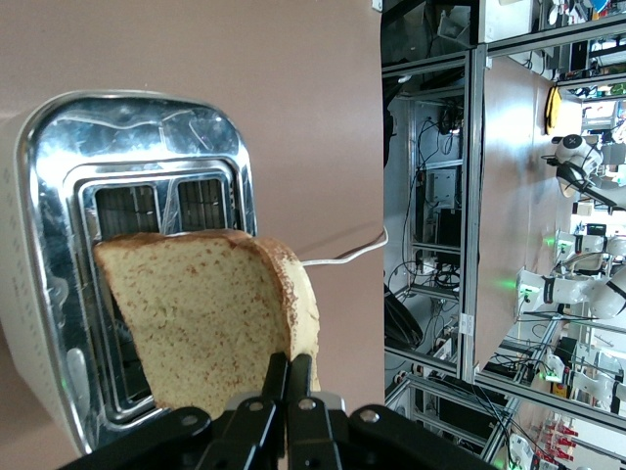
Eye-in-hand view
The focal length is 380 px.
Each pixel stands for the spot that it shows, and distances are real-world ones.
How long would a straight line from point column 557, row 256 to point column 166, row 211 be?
115.1 in
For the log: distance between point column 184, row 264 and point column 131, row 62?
12.2 in
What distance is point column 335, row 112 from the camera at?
25.7 in
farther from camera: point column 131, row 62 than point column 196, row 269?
yes
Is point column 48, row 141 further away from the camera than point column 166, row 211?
no
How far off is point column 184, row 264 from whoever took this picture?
7.4 in
